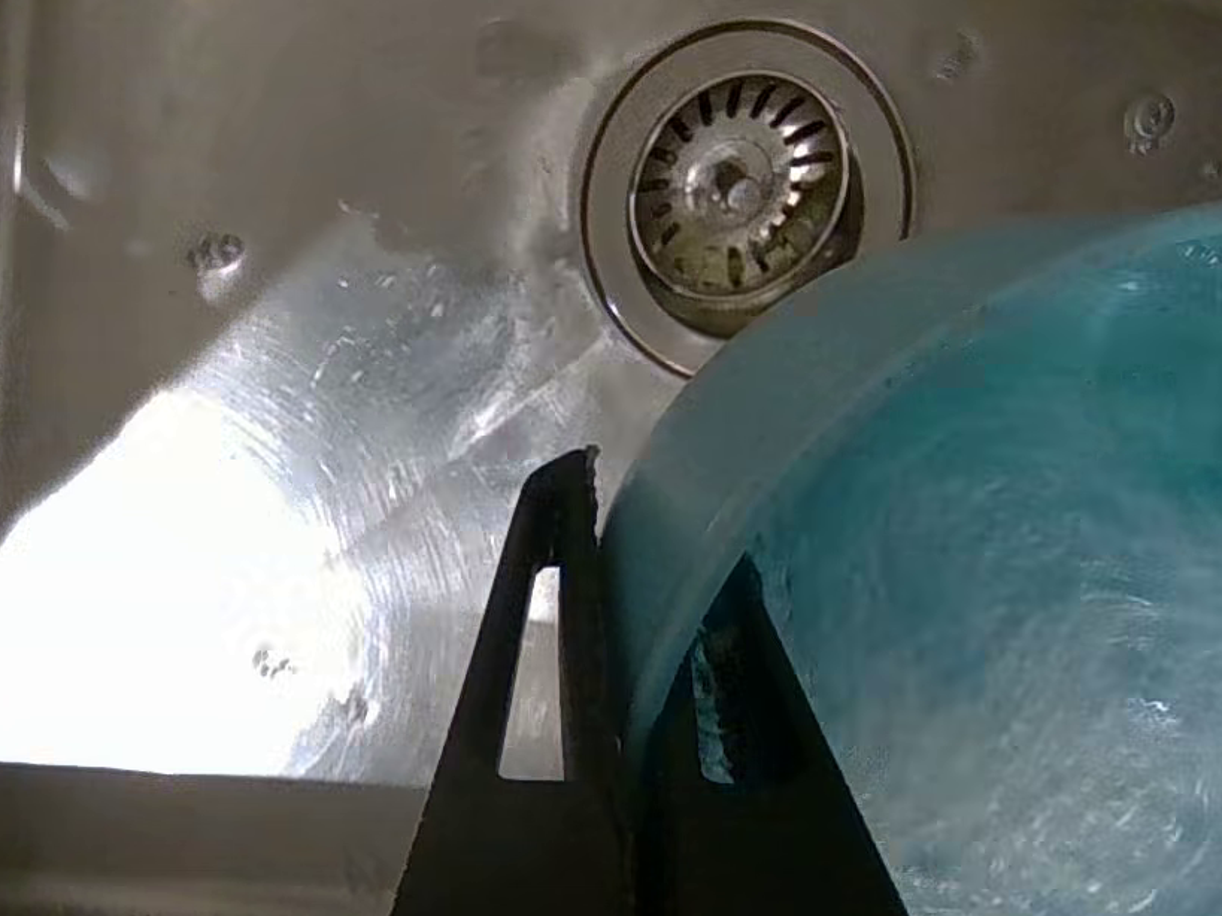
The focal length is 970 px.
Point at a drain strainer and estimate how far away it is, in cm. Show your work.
Pixel: (749, 163)
Opposite edges: (589, 268), (877, 84)
Apparent span = √((877 − 589)² + (268 − 84)²) = 342 px
Actual span ≈ 11.8 cm
Depth = focal length × actual span / apparent span = 970 × 11.8 / 342 = 33.5 cm
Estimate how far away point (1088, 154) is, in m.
0.349
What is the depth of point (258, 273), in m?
0.308
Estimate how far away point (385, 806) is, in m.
0.356
